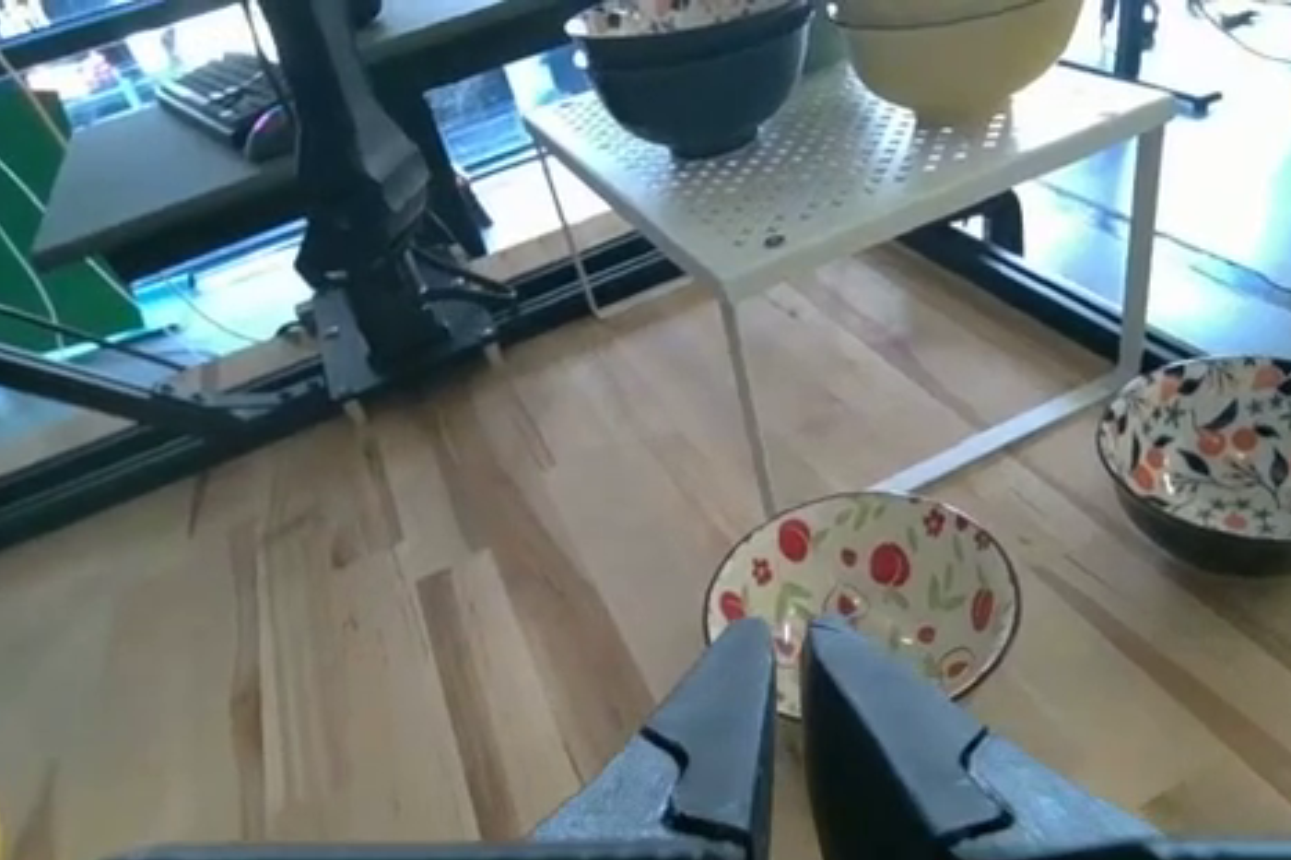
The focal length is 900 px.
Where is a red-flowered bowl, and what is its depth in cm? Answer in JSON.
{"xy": [877, 557], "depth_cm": 39.7}
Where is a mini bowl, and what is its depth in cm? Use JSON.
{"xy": [1264, 454], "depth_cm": 40.9}
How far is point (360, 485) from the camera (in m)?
0.583
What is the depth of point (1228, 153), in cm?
255.2
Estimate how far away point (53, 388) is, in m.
0.572
